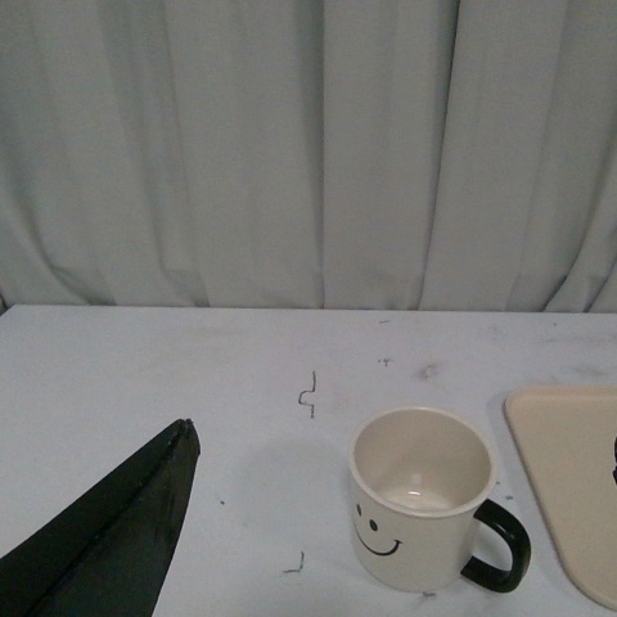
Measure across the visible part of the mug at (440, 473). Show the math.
True size ~ 11.4 cm
Edges: (440, 410), (440, 588)
Apparent size = 588 - 410 = 178 px
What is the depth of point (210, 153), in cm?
50.7
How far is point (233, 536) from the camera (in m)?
0.366
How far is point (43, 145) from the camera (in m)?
0.512
